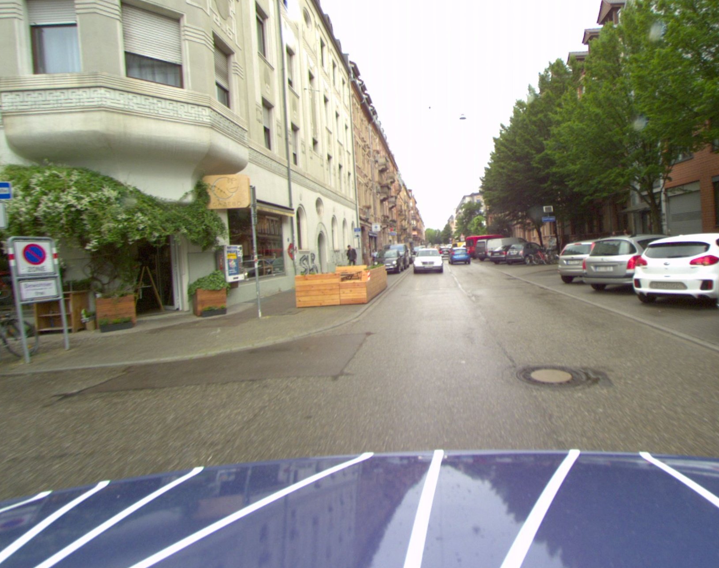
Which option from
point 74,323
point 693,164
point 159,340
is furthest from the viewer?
point 693,164

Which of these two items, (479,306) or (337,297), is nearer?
(479,306)

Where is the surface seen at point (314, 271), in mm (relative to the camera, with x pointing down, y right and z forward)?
(-680, -1933, 20502)

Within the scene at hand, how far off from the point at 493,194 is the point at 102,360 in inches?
1133

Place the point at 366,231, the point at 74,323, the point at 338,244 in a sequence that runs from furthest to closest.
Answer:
the point at 366,231, the point at 338,244, the point at 74,323

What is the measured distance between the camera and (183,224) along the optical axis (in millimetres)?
10664

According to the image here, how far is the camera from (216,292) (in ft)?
36.7

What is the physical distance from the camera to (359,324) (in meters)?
9.06

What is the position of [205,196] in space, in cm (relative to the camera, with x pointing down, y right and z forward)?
(-228, -379, 1117)

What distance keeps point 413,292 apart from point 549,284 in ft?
17.7

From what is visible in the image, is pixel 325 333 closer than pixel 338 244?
Yes

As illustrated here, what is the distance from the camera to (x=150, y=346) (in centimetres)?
900

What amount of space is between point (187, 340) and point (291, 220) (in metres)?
9.48

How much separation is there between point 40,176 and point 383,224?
39116mm

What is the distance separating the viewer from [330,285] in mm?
11435

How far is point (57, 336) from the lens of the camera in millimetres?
10487

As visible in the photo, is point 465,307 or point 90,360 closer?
point 90,360

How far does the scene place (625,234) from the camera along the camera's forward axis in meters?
21.5

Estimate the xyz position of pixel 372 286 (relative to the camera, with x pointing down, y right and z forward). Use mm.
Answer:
(50, 525, 12410)

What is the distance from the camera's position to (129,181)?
10.3 m

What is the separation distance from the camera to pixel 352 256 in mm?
25063

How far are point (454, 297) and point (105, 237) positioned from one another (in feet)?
29.2

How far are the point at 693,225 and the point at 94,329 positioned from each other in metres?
25.3
